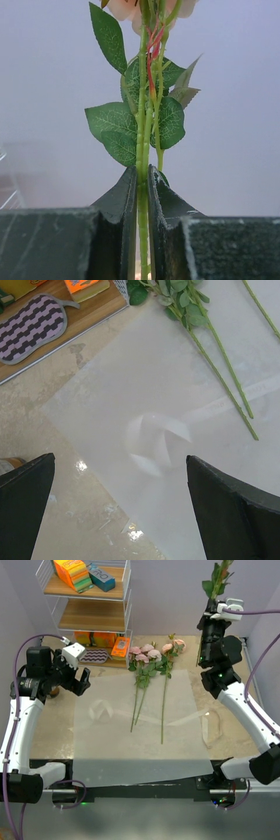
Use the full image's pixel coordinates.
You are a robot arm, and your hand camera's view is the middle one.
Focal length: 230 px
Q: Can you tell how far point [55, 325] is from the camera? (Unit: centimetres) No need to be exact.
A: 41 cm
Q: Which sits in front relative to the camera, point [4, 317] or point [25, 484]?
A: Point [25, 484]
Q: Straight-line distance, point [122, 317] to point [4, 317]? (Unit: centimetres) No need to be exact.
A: 23 cm
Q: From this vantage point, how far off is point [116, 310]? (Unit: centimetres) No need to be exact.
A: 43 cm
